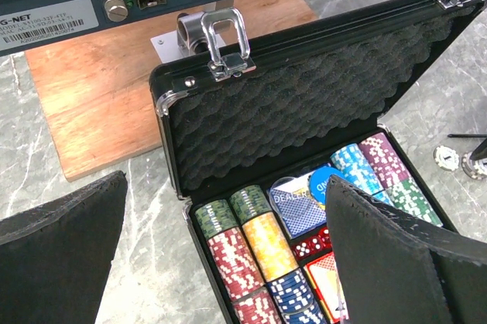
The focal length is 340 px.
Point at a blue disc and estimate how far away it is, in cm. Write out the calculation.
Pixel: (316, 182)
Edge pixels: (313, 196), (332, 167)
Size in the image = √((332 − 313)² + (196 − 167)²) = 35 px
Actual size ≈ 4.4 cm
Distance = focal length × actual size / size in the image = 340 × 4.4 / 35 = 42.7 cm
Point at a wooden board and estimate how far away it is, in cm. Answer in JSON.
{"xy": [90, 69], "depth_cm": 47.2}
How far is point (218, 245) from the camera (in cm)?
36.2
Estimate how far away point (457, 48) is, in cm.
58.9
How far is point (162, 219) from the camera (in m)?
0.41
